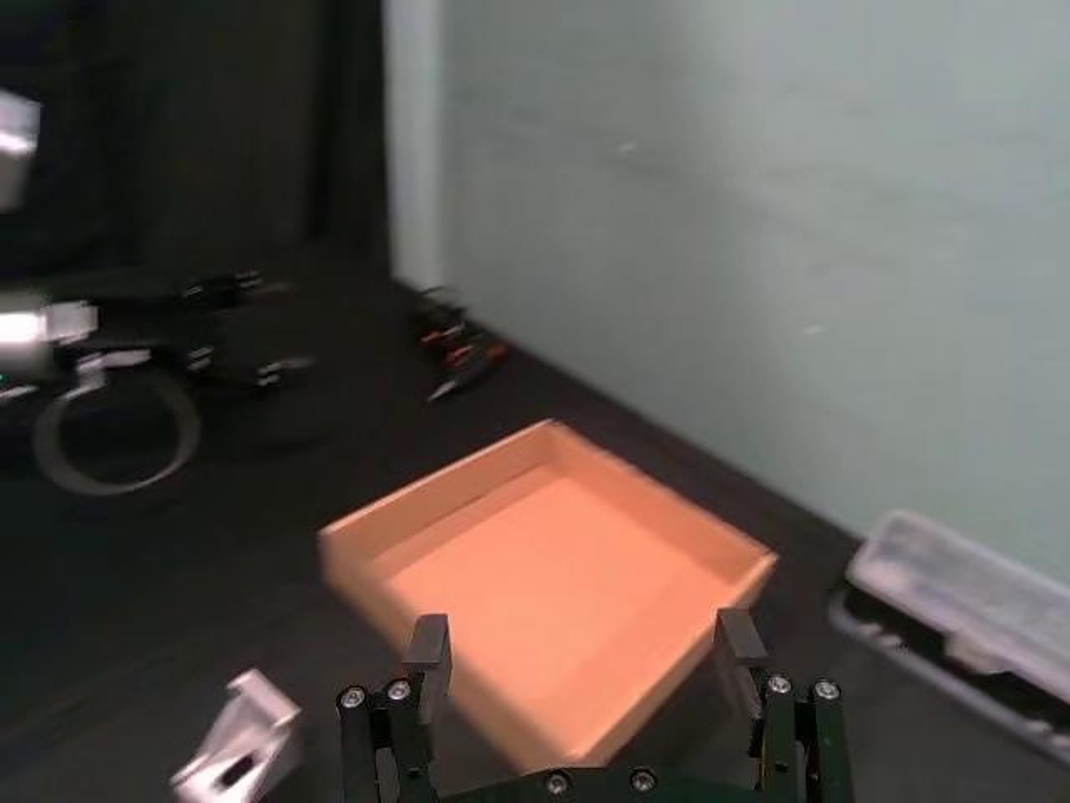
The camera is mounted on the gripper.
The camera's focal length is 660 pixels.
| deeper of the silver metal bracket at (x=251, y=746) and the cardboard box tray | the cardboard box tray |
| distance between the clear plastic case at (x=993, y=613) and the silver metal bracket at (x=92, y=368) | 56.3 cm |
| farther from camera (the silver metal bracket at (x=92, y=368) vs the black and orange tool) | the black and orange tool |
